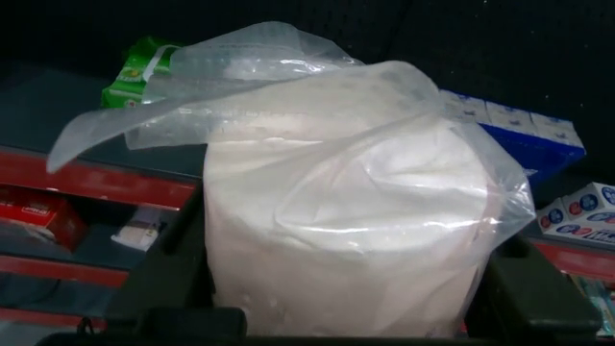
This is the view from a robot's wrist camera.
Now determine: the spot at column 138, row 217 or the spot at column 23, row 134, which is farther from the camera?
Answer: the spot at column 138, row 217
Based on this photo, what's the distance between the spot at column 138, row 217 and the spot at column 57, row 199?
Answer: around 15.3 centimetres
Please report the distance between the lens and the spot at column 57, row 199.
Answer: around 62.2 centimetres
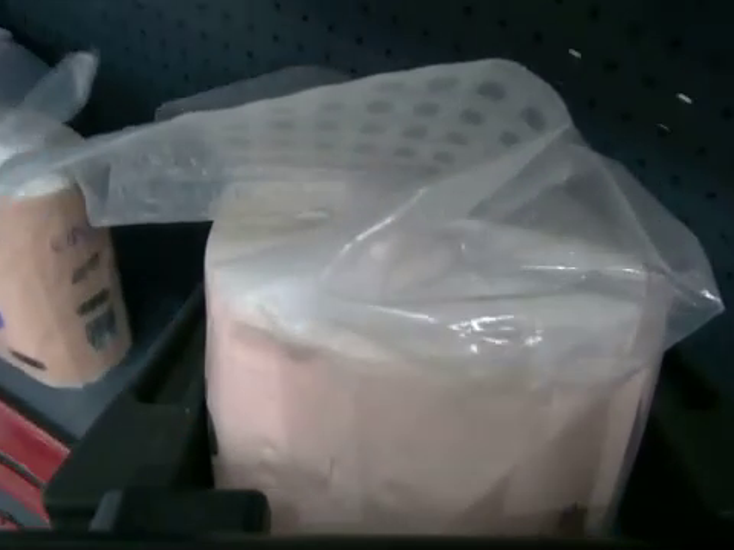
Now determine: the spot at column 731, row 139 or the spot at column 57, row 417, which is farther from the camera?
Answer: the spot at column 57, row 417
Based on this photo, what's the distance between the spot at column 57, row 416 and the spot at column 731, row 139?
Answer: around 50.9 centimetres
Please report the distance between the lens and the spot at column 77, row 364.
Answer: around 38.6 centimetres
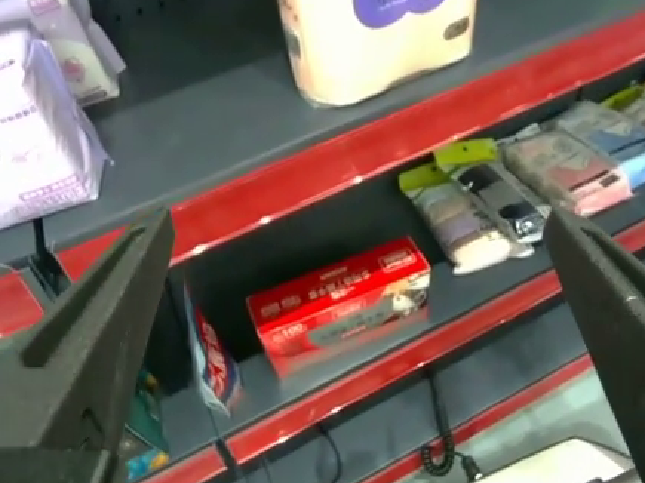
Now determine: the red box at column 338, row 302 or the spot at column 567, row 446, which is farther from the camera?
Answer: the spot at column 567, row 446
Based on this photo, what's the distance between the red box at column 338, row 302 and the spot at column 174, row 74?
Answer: around 31.6 centimetres
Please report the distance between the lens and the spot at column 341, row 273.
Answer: around 62.1 centimetres
